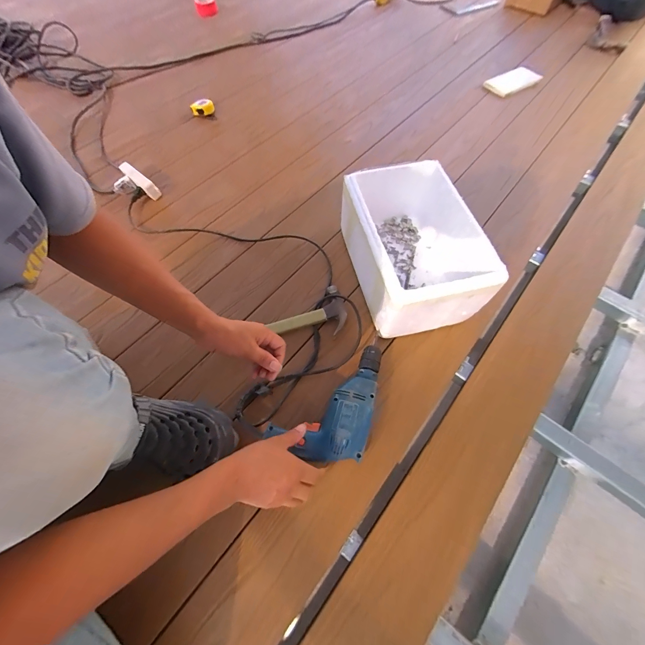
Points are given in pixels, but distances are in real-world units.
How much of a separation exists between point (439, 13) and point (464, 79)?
57.0cm

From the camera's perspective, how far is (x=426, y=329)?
2.101ft

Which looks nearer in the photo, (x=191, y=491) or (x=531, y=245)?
(x=191, y=491)

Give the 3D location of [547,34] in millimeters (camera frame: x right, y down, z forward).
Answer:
(954, -1222, 1265)

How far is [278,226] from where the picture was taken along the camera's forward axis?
77.3cm

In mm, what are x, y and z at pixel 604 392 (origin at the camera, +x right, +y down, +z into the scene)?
(625, 155, 661)

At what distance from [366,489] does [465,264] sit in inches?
18.68

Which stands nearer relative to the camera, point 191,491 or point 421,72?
point 191,491

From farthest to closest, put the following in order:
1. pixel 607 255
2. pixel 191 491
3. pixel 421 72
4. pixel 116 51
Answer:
pixel 116 51 > pixel 421 72 > pixel 607 255 > pixel 191 491

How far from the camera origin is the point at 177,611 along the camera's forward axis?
0.444m

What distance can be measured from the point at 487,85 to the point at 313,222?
0.910 meters

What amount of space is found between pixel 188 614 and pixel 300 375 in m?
0.393

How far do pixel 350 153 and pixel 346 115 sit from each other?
183 millimetres

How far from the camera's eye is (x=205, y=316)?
437mm

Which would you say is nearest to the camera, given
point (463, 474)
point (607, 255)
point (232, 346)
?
point (232, 346)

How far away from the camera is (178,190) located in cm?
85.9

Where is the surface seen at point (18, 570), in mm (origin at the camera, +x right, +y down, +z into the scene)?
(-250, 204, 245)

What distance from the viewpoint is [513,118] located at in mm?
1050

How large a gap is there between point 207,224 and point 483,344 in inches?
31.07

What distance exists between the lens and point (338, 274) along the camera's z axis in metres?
0.722

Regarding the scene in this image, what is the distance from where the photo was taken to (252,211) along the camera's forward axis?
0.810 meters

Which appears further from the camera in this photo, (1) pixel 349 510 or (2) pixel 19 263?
(1) pixel 349 510

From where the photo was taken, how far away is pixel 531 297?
738 mm
